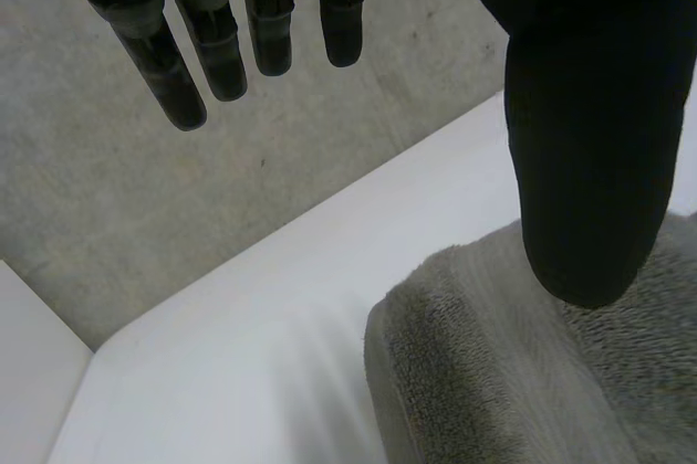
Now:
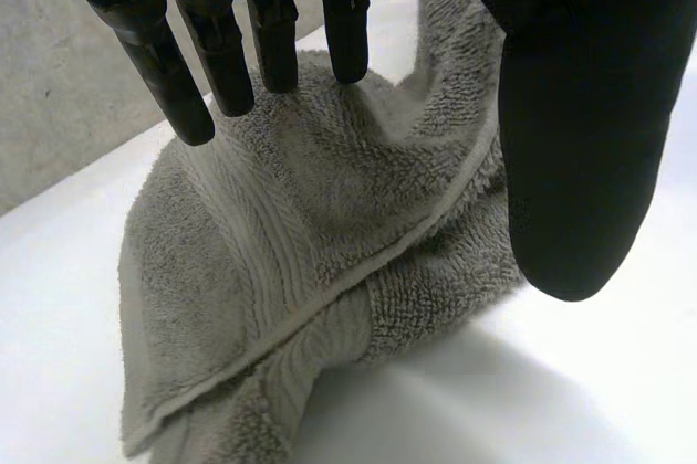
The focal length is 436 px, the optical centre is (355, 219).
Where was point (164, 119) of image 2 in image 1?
[353, 182]
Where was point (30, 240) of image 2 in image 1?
[245, 295]
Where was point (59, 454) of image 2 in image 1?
out of view
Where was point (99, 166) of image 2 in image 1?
[295, 226]
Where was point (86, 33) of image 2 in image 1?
[297, 111]
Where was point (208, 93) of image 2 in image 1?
[391, 158]
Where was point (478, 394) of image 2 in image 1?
out of view
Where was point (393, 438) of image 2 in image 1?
out of view
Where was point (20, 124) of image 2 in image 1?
[240, 189]
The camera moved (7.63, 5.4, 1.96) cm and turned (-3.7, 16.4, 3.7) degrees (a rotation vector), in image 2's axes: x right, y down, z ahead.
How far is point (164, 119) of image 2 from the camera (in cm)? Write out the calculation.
In image 1: (353, 182)
Lens distortion: small
With the camera's turn undone = (353, 182) rotated by (3.7, -16.4, -3.7) degrees = (220, 155)
Shift in x = 220 - 164 = 56 px
Pixels from centre = 220 - 355 = -135 px
Depth = (focal length × move right - pixels from centre × move ahead) / shift = (436 × 7.63 - (-135) × 1.96) / 56 = (3326.68 - (-264.6)) / 56 = 3591.28 / 56 = 64.1 cm
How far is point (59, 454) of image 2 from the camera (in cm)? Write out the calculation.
In image 1: out of view, so can't triangulate
Depth by eye ≈ 26.9 cm
